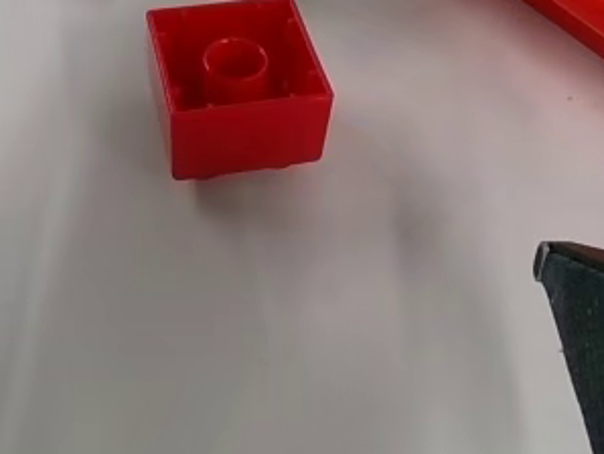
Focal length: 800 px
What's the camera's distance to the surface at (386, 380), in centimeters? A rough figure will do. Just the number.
14

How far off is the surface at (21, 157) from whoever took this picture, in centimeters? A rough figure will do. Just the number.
16

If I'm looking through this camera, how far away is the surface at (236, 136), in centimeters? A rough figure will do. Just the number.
16

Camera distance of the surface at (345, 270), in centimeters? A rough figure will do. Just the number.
16

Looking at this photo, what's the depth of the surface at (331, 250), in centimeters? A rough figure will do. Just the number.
16

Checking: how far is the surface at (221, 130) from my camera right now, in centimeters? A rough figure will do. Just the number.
15

